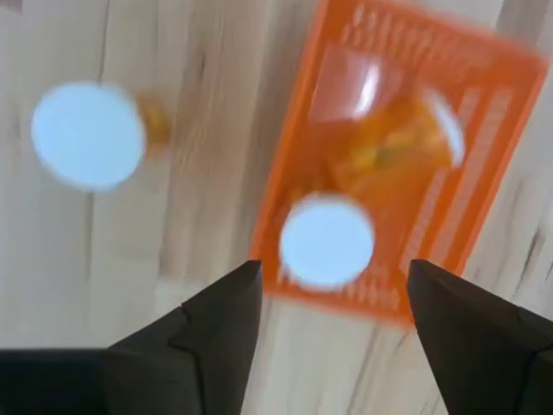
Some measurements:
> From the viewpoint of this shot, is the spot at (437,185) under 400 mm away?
yes
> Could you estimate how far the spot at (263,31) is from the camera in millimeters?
214
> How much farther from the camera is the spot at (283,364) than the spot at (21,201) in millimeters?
38
